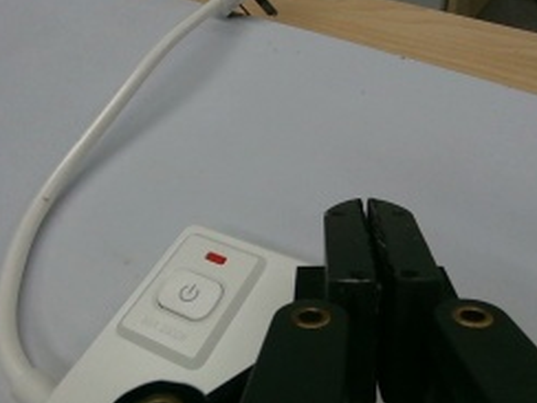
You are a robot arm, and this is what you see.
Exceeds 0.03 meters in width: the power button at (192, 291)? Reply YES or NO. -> NO
